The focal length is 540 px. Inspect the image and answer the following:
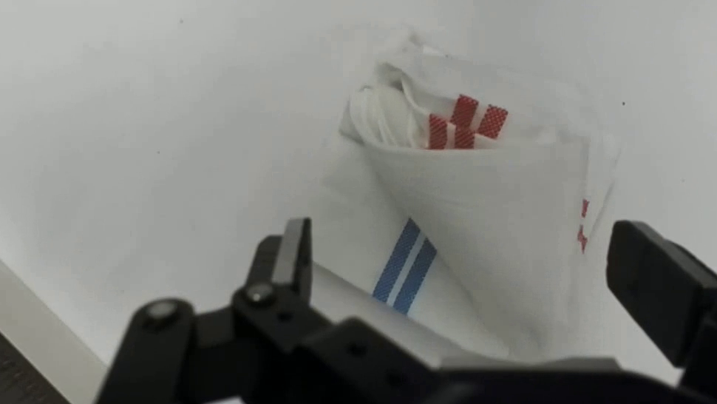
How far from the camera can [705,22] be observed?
1.101ft

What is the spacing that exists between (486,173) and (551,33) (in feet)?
0.51

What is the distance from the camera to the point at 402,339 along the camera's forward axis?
392 millimetres

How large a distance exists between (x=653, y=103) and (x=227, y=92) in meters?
0.29

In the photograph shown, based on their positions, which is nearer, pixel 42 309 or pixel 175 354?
pixel 175 354

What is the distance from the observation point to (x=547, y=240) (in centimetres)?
25.0

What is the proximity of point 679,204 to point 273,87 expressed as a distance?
0.28 metres

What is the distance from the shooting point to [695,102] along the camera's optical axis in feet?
1.13

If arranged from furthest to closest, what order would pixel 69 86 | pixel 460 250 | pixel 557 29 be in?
pixel 69 86
pixel 557 29
pixel 460 250

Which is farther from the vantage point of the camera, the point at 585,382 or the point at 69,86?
the point at 69,86

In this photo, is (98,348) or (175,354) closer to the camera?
(175,354)

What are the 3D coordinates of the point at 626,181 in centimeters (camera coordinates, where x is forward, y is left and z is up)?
(35.8, -17.7, 1.4)

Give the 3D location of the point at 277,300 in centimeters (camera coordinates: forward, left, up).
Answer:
(11.3, 1.7, -2.0)

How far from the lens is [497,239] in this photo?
25.5cm

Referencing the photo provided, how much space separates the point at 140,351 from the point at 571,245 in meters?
0.21

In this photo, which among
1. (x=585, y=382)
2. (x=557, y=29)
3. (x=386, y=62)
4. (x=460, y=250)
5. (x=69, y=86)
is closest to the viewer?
(x=585, y=382)

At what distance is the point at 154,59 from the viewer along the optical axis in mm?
394

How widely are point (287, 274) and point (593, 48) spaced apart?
11.87 inches

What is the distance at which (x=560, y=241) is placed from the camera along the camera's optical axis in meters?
0.25

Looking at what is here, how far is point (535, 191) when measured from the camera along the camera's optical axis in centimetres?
24.5

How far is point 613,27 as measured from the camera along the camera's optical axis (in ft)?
1.13

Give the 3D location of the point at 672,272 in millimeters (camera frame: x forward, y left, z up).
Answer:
(133, -76, -17)

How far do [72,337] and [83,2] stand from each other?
25.7cm
